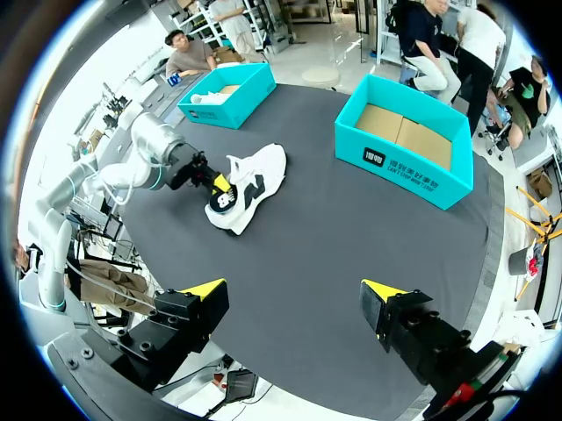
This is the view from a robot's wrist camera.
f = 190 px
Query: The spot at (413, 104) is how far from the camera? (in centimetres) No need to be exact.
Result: 44 centimetres
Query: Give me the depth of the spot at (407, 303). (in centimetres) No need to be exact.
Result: 7 centimetres
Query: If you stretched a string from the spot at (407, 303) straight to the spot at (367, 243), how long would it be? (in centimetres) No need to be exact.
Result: 38 centimetres
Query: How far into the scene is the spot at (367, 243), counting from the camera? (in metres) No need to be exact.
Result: 0.43 metres
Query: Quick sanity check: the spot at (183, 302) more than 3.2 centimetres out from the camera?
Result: yep
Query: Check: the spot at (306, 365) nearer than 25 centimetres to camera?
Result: nope
